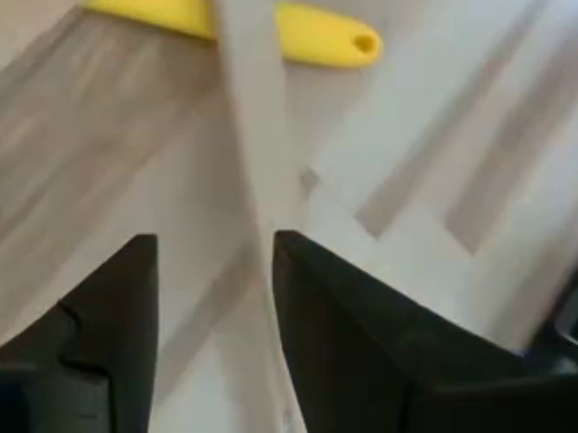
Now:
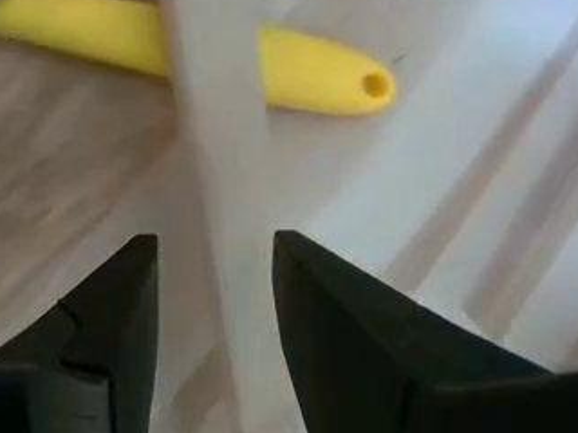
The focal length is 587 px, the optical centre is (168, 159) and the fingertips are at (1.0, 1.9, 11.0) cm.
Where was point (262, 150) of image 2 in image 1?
[281, 99]
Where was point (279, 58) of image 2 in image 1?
[291, 25]
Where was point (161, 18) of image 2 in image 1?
out of view
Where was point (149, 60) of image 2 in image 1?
[198, 28]
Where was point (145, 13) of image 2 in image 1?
out of view
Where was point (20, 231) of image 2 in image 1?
[111, 148]
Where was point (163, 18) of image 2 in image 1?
out of view
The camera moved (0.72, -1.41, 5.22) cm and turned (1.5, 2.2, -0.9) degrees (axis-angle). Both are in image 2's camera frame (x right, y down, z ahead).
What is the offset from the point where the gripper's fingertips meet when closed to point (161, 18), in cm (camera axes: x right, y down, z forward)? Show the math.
Same point in image 1: out of view, so can't triangulate
Depth by eye ~ 11.6 cm
Right of the camera = (x - centre x) * depth / focal length = (161 - 168) * 11.6 / 587 = -0.1 cm
Down from the camera = (y - centre y) * depth / focal length = (18 - 159) * 11.6 / 587 = -2.8 cm
From the fingertips = (right, down, depth) - fingertips = (-0.1, -2.8, 11.6) - (1.0, 1.9, 11.0) = (-1.1, -4.7, 0.6) cm
Is that point where the fingertips would close? no
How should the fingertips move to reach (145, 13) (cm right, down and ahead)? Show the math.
Same point in image 1: out of view, so can't triangulate
Depth by eye ~ 11.5 cm
Right of the camera = (x - centre x) * depth / focal length = (145 - 168) * 11.5 / 587 = -0.5 cm
Down from the camera = (y - centre y) * depth / focal length = (13 - 159) * 11.5 / 587 = -2.9 cm
From the fingertips = (right, down, depth) - fingertips = (-0.5, -2.9, 11.5) - (1.0, 1.9, 11.0) = (-1.5, -4.8, 0.5) cm
Is that point where the fingertips would close? no
